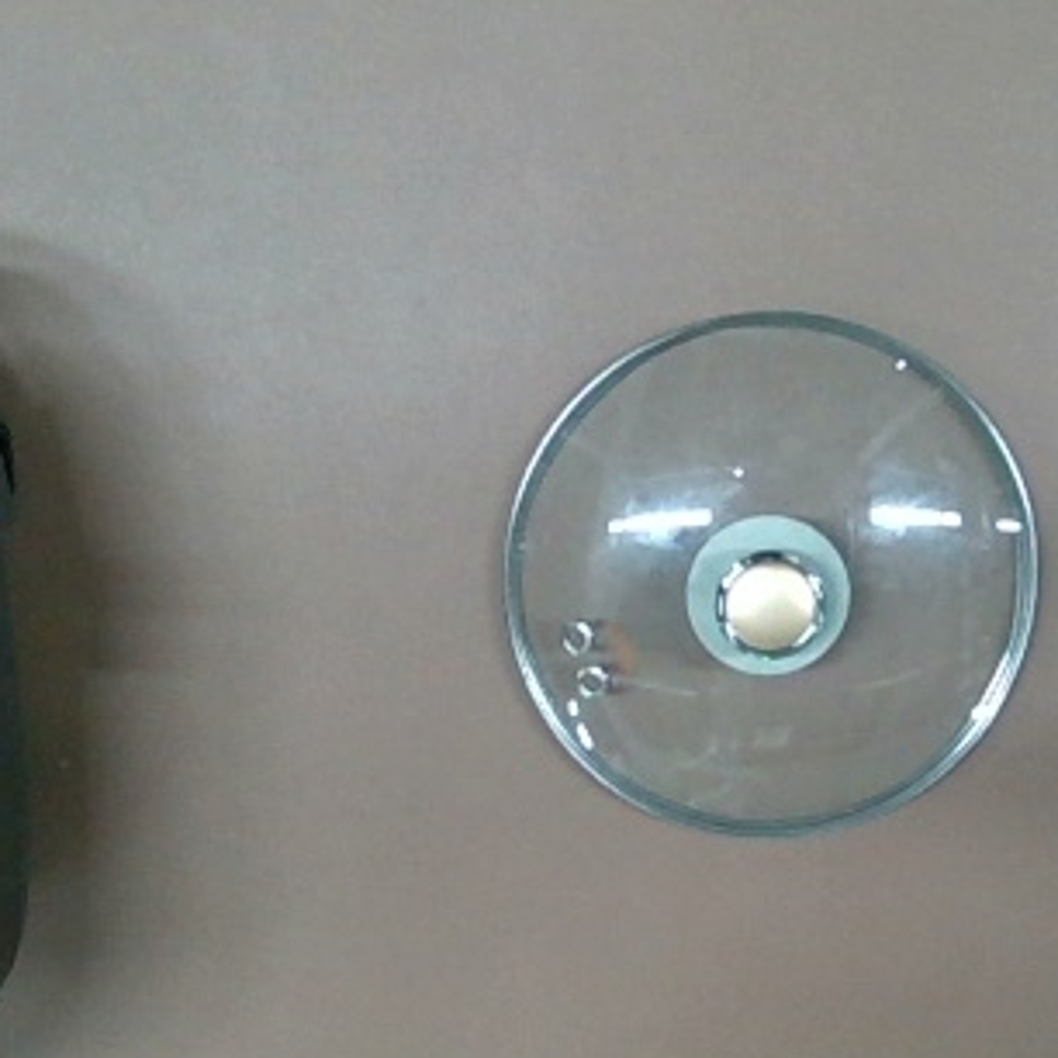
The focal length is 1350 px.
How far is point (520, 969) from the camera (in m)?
0.658
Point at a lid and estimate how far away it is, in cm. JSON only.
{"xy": [900, 572], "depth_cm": 61.0}
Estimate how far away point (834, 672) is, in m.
0.620
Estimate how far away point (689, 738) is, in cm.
63.0
